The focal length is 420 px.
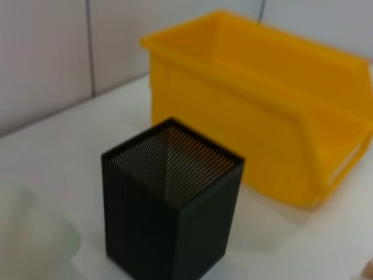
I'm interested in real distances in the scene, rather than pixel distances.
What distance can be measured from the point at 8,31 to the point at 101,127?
0.141 meters

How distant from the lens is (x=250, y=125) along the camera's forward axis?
383 mm

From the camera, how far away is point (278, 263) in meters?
0.355

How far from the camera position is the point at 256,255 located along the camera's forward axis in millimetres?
360

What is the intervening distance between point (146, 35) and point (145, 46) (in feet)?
0.515

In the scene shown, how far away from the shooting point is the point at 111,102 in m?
0.537

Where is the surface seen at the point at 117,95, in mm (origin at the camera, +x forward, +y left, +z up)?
(552, 90, 59)

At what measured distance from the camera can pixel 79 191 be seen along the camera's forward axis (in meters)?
0.403

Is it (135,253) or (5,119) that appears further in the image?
(5,119)

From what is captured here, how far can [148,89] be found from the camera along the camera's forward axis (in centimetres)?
57.2

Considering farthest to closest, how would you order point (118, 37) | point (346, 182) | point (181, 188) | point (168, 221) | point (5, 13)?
1. point (118, 37)
2. point (346, 182)
3. point (5, 13)
4. point (181, 188)
5. point (168, 221)

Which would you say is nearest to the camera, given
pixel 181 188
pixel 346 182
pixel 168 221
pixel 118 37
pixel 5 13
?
pixel 168 221

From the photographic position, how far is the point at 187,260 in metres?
0.292

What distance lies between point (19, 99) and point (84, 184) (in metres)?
0.127

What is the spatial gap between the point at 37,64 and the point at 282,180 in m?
0.281

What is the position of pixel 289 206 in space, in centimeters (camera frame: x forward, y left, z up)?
(41.2, -10.1, -6.5)

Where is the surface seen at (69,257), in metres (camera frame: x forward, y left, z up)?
(0.287, 0.079, -0.079)

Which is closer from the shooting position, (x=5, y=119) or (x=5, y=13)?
(x=5, y=13)

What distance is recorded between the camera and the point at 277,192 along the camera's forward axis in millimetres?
403

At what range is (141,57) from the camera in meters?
0.580

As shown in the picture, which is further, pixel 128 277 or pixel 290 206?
pixel 290 206

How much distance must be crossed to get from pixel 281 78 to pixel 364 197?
0.156 meters

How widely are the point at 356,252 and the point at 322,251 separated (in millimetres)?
31
